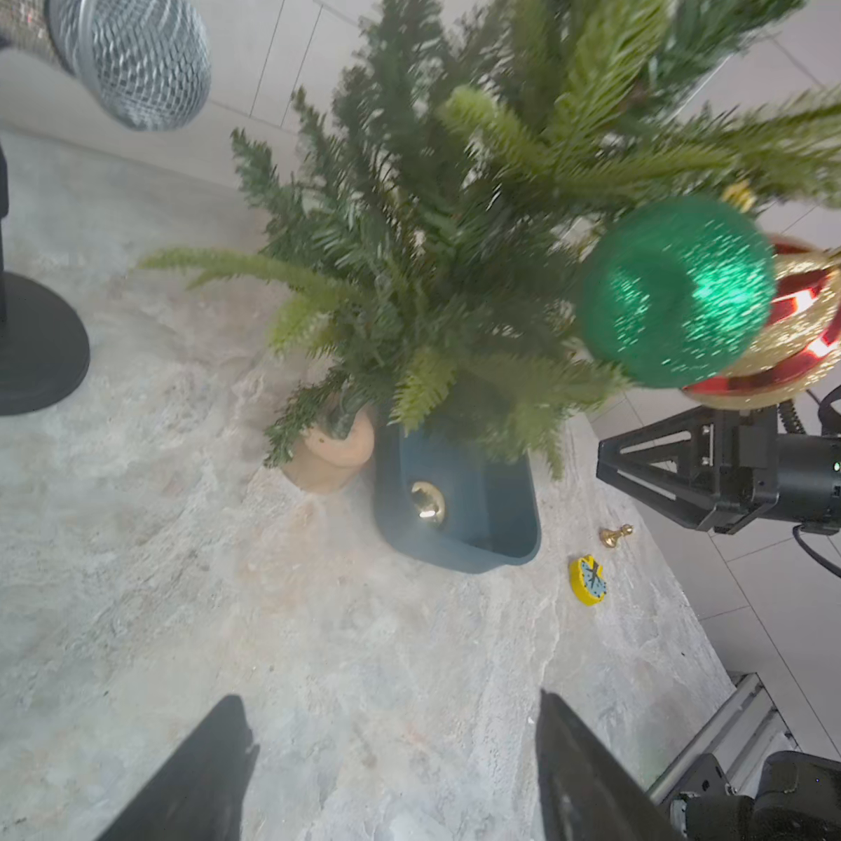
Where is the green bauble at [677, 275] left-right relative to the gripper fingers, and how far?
8.1 centimetres right
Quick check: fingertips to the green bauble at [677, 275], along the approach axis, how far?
~7.8 centimetres
